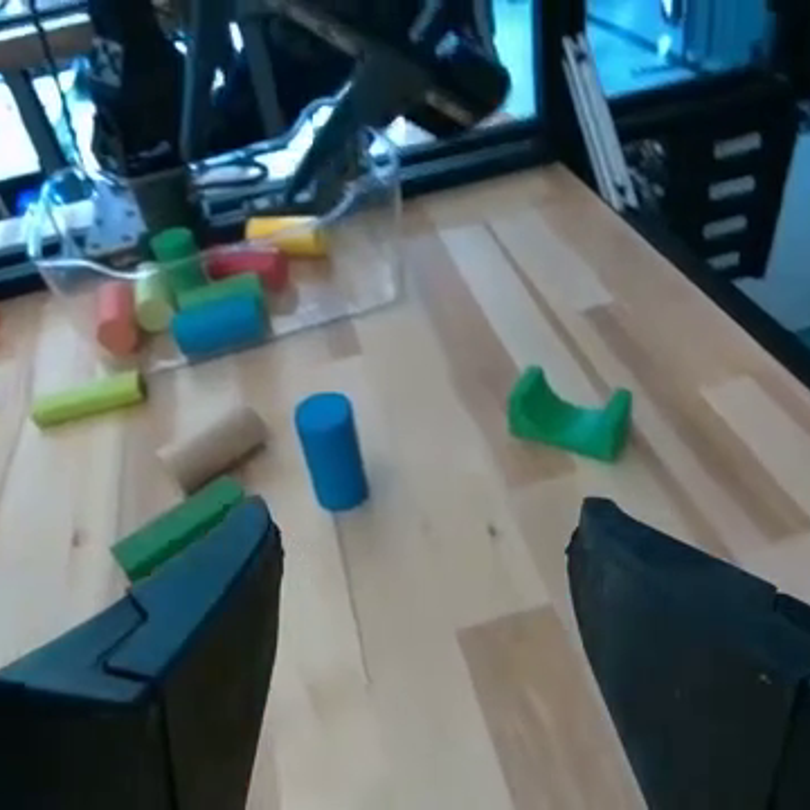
Input: Reading across the image the way English is read, which one comes later, the tan cylinder at (196, 457) or the blue cylinder at (327, 412)?
Output: the blue cylinder
Input: In a mirrored, selfie-style preview of this shot, which way from the blue cylinder at (327, 412) is the tan cylinder at (196, 457): right or left?
Output: right
